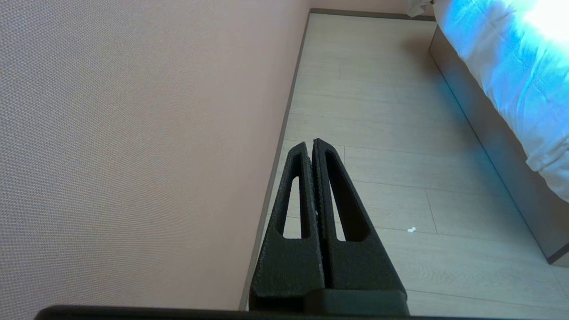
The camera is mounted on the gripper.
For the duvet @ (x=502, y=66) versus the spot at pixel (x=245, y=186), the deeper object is the duvet @ (x=502, y=66).
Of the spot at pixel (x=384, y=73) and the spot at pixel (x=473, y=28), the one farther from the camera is the spot at pixel (x=384, y=73).
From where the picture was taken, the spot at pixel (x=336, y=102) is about 1.45 m away.
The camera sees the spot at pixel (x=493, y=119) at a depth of 1.16 m.
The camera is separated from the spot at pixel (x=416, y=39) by 2.05 m.
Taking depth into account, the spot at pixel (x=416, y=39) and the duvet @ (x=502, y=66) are 1.33 m apart.
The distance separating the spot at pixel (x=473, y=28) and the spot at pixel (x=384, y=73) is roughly 0.59 m.
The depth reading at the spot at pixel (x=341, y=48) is 1.92 m.
